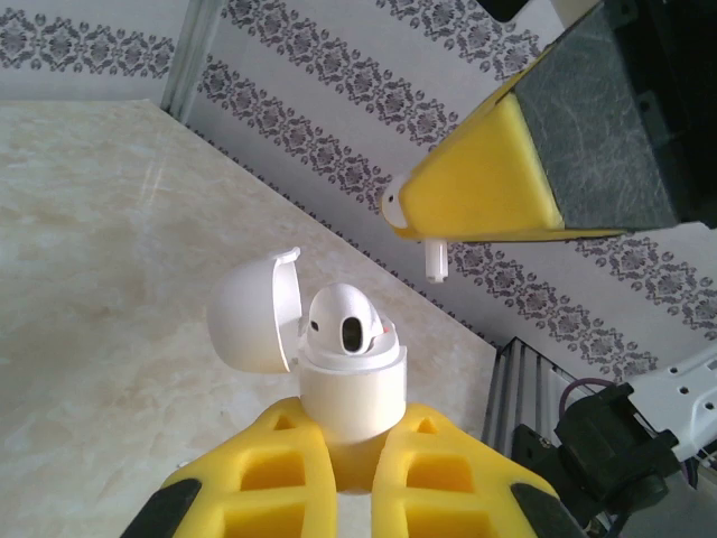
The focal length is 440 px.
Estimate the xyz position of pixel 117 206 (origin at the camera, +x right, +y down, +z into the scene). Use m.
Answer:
(-0.263, -0.074, 0.491)

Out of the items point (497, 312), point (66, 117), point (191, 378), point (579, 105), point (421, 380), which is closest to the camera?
point (579, 105)

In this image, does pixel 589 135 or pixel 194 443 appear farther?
pixel 194 443

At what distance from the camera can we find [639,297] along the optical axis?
24.93 inches

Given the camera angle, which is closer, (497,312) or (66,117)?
(66,117)

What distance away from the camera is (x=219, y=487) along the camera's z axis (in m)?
0.061

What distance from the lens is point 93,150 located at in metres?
0.554

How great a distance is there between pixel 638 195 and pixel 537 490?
0.085 meters

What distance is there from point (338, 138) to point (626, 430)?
1.847 feet

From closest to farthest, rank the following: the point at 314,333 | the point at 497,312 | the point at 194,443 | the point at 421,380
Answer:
the point at 314,333 → the point at 194,443 → the point at 421,380 → the point at 497,312

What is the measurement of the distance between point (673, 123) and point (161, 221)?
1.640 ft

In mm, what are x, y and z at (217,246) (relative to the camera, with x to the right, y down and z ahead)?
(-159, -32, 527)

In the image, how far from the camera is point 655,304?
62.8 centimetres

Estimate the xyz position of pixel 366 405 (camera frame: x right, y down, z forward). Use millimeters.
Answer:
(3, 23, 77)

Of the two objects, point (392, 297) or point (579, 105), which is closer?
point (579, 105)

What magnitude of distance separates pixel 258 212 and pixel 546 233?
55.8 cm

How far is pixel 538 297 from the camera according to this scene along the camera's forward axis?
2.253 ft

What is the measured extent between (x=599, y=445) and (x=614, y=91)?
35.6cm

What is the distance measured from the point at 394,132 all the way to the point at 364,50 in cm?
12.9

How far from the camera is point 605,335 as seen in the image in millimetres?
668

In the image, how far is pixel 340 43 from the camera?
2.207 ft

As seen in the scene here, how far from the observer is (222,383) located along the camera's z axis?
37.7cm

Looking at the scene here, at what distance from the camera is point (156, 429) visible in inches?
12.54
